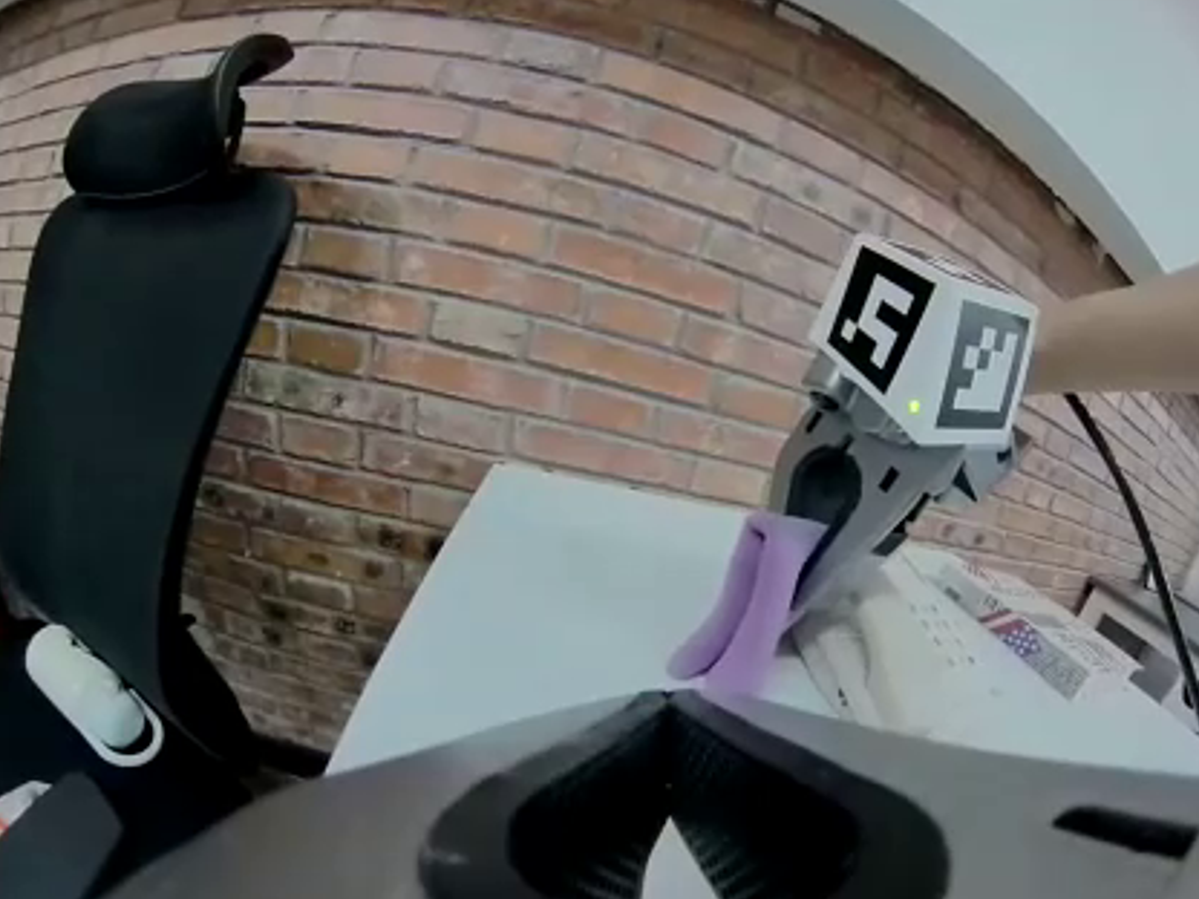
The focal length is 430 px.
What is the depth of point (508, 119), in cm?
40.8
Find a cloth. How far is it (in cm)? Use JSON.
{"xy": [750, 606], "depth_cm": 23.3}
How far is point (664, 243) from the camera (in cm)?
49.1
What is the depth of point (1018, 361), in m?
0.155
